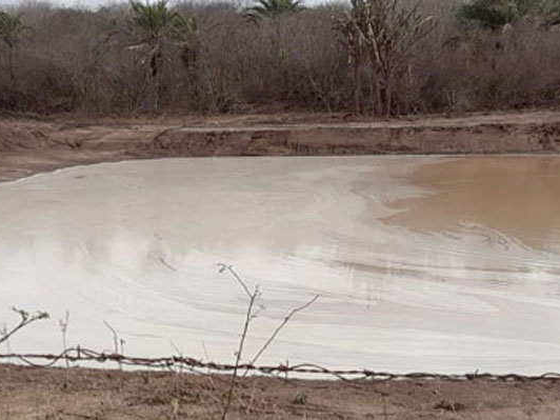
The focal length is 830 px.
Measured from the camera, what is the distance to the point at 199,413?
3.88m

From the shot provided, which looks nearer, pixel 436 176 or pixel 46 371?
pixel 46 371

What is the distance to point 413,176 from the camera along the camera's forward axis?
15017mm

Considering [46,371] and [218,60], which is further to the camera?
[218,60]

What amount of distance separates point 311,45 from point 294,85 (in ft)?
4.96

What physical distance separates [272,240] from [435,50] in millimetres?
15614

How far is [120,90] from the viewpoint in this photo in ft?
80.4

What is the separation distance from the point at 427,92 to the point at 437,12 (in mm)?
10189

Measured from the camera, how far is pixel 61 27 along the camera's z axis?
3232 centimetres

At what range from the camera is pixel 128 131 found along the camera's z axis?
65.9 ft

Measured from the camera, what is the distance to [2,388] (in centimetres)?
444

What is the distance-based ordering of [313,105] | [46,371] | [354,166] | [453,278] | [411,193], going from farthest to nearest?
[313,105], [354,166], [411,193], [453,278], [46,371]

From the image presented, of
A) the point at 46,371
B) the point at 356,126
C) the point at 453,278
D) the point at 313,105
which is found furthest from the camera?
the point at 313,105

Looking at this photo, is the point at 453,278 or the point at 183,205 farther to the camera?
the point at 183,205

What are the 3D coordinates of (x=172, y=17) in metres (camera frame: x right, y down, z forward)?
(-3.04, -5.42, 23.40)

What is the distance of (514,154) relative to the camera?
18.0 meters

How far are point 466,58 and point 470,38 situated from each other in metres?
1.34

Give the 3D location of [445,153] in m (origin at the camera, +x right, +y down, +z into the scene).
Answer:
(3.64, -1.25, 18.31)

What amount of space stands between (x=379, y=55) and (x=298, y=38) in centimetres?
464

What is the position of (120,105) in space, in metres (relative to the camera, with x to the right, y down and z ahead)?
(-4.65, -3.04, 24.23)

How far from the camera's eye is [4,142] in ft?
59.8

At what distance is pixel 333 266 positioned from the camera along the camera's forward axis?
822cm

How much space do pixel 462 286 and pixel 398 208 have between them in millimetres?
4210
